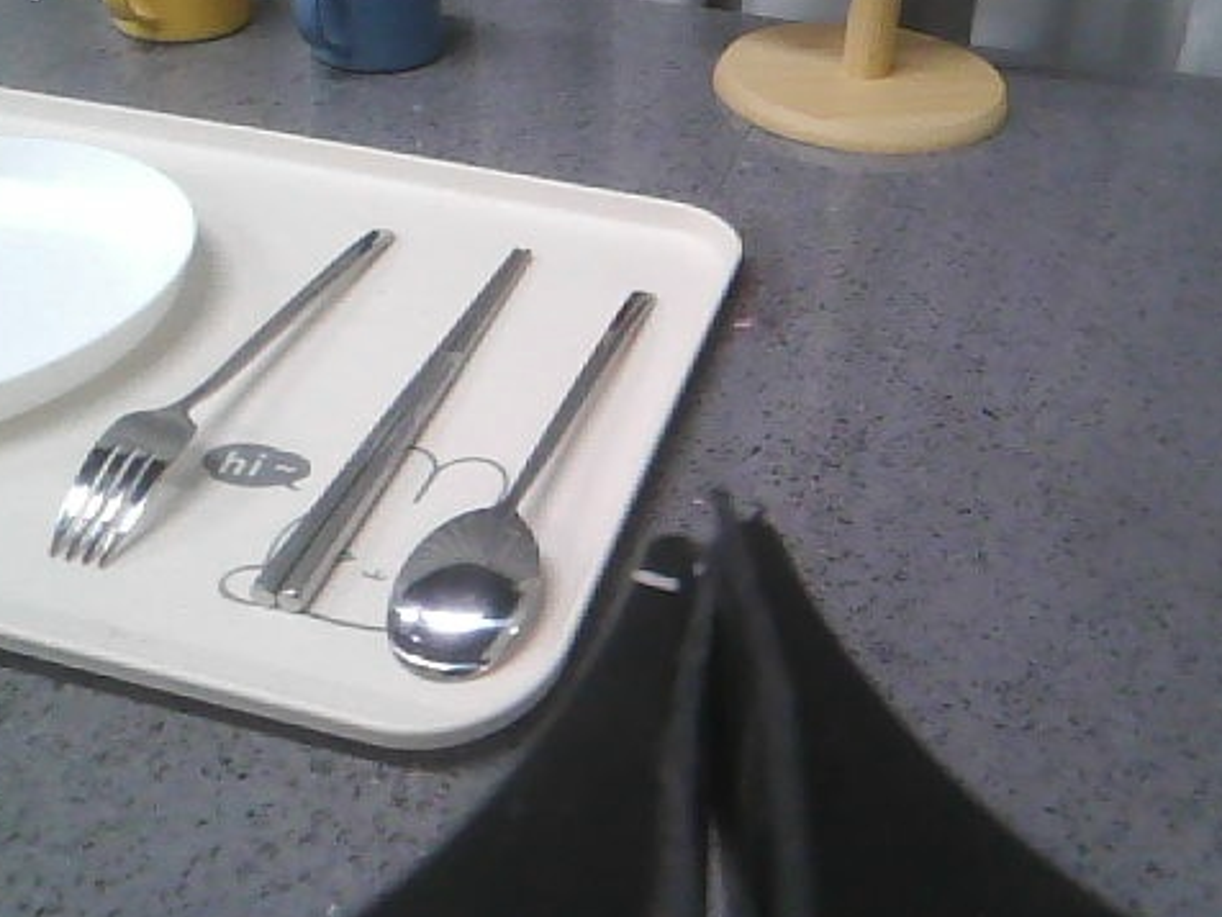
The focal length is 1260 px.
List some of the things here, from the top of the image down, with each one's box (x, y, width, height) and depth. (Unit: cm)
metal fork: [49, 229, 344, 336], 34.5 cm
metal spoon: [388, 293, 267, 388], 32.5 cm

